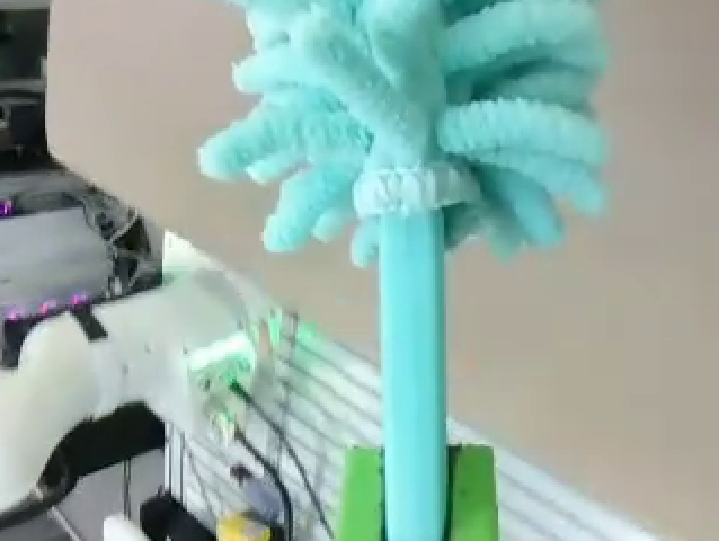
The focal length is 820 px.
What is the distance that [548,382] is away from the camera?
505 millimetres

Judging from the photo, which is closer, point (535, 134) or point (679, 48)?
point (535, 134)

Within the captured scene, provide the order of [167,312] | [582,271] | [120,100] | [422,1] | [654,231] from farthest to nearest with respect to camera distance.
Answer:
[167,312]
[120,100]
[582,271]
[654,231]
[422,1]

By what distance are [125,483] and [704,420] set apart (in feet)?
9.370

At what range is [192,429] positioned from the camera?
0.954 metres

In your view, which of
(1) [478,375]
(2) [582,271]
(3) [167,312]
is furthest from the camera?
(3) [167,312]

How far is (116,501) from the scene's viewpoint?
3.065 metres

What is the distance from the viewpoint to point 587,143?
12.2cm

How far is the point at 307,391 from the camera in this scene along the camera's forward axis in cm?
89.4

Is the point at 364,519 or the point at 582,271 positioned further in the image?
the point at 582,271

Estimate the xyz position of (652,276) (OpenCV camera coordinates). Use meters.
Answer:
(0.165, 0.003, 0.440)

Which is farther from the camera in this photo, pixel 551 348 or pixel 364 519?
pixel 551 348

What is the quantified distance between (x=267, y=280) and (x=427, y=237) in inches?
22.42

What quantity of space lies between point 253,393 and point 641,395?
1.853 ft

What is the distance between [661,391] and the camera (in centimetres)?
44.9

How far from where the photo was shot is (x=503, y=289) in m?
0.516

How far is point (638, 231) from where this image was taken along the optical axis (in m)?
0.441

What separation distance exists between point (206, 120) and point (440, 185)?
2.014 ft

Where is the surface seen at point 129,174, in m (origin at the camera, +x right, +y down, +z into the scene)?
(-0.239, -0.099, 0.819)

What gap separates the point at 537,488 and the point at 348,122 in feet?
2.055

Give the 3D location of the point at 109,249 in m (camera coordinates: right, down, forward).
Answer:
(-0.857, -0.075, 2.701)

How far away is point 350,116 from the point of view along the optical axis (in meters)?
0.128

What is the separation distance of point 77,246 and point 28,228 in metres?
0.199
